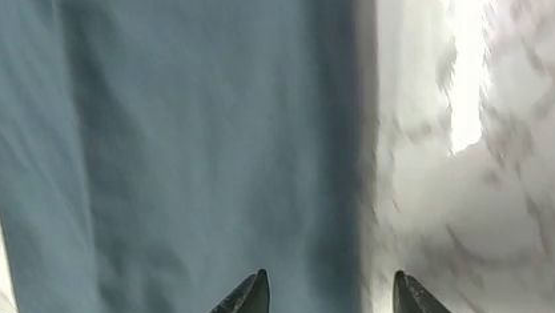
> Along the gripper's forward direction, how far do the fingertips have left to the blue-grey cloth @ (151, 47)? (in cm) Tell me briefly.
Something like 7.8cm.
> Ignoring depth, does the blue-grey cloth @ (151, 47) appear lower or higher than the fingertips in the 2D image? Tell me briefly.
In the 2D image, the blue-grey cloth @ (151, 47) appears higher than the fingertips.
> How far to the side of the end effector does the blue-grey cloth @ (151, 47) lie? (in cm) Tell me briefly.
Something like 6.1cm left.
